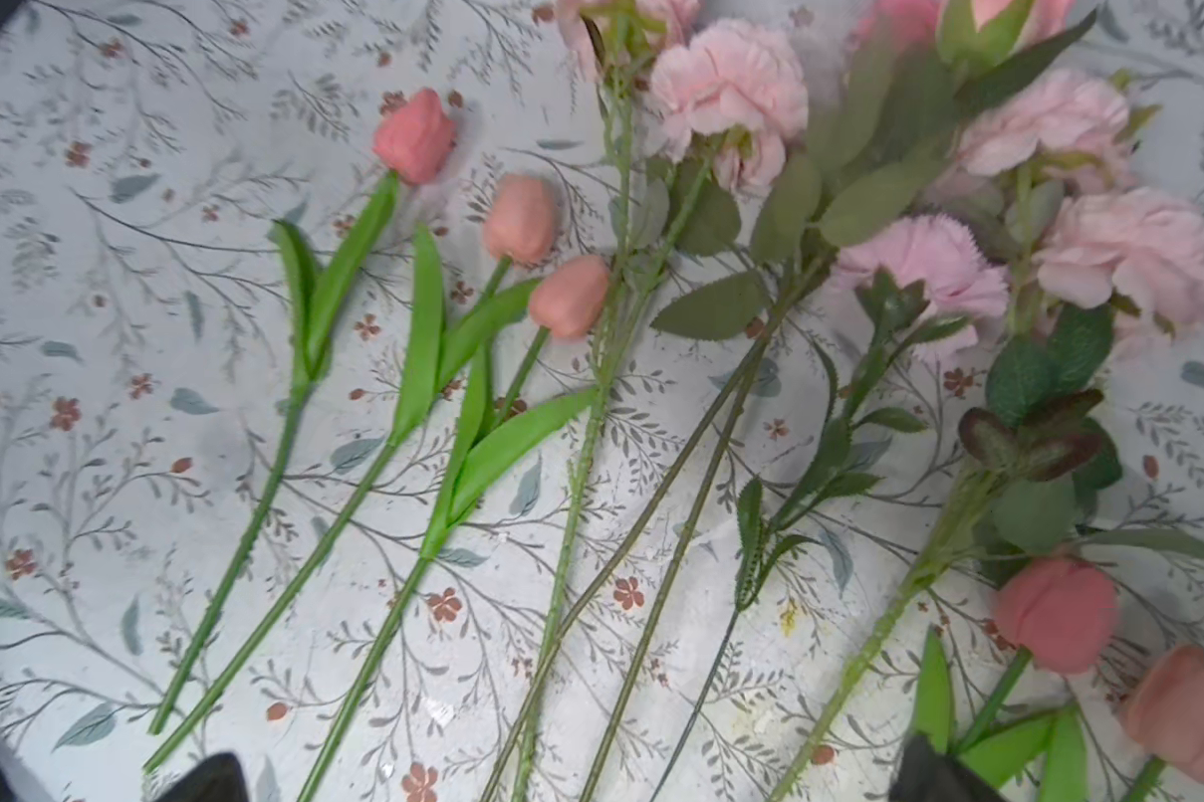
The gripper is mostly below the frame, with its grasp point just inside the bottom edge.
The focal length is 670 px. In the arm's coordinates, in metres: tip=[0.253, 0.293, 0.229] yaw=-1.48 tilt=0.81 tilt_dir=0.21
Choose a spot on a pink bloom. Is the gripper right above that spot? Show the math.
Pink bloom: pixel (727, 87)
Going straight down, the gripper lands at: (650, 706)
Offset right in the image ≈ 0.045 m
Offset up in the image ≈ 0.258 m
Image right, in the arm's axes = (cos(yaw), sin(yaw)) = (cos(-1.48), sin(-1.48)) = (0.091, -0.996)
Image up, in the arm's axes = (-sin(yaw), cos(yaw)) = (0.996, 0.091)
Move = offset right * image right + offset up * image up = 0.045 * (0.091, -0.996) + 0.258 * (0.996, 0.091) = (0.261, -0.021) m
New position = tip + move = (0.253, 0.293) + (0.261, -0.021) = (0.514, 0.272) m
Length of the move = sqrt(0.261^2 + (-0.021)^2) = 0.262 m
Lined up (within 0.02 m)? 0.262 >= 0.02, so no
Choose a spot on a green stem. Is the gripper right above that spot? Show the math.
Green stem: pixel (1151, 770)
Going straight down, the gripper lands at: (650, 706)
Offset right in the image ≈ 0.198 m
Offset up in the image ≈ -0.018 m
Image right, in the arm's axes = (cos(yaw), sin(yaw)) = (cos(-1.48), sin(-1.48)) = (0.091, -0.996)
Image up, in the arm's axes = (-sin(yaw), cos(yaw)) = (0.996, 0.091)
Move = offset right * image right + offset up * image up = 0.198 * (0.091, -0.996) + (-0.018) * (0.996, 0.091) = (0.000, -0.199) m
New position = tip + move = (0.253, 0.293) + (0.000, -0.199) = (0.253, 0.094) m
Length of the move = sqrt(0.000^2 + (-0.199)^2) = 0.199 m
Lined up (within 0.02 m)? 0.199 >= 0.02, so no
